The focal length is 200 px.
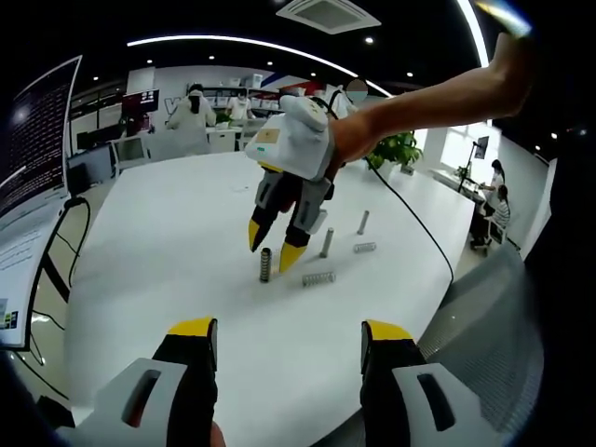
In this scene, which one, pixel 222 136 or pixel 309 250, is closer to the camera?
pixel 309 250

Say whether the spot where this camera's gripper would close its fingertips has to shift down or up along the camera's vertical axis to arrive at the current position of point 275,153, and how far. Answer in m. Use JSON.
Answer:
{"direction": "up", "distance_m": 0.128}

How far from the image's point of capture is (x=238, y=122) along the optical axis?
322.5cm

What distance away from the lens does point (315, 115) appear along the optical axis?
145 millimetres

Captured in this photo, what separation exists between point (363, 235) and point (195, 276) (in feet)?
1.205

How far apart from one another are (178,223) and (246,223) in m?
0.158

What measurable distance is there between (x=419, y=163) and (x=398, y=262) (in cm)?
596.4

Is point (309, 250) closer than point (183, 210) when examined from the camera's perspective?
Yes

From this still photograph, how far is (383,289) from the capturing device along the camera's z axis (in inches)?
11.93

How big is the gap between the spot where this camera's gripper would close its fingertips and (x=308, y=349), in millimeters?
123

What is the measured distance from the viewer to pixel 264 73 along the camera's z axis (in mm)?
4666

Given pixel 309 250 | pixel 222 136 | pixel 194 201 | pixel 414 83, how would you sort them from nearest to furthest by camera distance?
1. pixel 309 250
2. pixel 194 201
3. pixel 222 136
4. pixel 414 83

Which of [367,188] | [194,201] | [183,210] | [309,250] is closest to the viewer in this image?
[309,250]

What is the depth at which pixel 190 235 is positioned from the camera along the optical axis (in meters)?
0.362

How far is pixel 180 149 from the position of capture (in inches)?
41.67

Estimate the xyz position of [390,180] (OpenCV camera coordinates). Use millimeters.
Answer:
(564, -301, 1014)

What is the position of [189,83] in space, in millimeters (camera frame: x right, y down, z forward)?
(-2918, -4200, 3795)

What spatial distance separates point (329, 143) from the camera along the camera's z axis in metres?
0.187

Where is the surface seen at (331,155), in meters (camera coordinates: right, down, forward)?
(0.042, -0.084, 0.200)

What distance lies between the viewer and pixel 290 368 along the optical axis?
7.19 inches

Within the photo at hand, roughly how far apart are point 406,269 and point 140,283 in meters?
0.489

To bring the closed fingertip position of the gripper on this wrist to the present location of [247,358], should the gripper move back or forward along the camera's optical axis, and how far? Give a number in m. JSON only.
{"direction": "forward", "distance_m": 0.070}

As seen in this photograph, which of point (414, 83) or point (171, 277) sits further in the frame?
point (414, 83)

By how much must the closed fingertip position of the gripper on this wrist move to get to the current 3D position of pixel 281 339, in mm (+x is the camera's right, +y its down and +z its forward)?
(-17, 72, 99)

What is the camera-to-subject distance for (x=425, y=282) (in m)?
0.323

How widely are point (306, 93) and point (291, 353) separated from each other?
7087 mm

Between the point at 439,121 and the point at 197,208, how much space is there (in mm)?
522
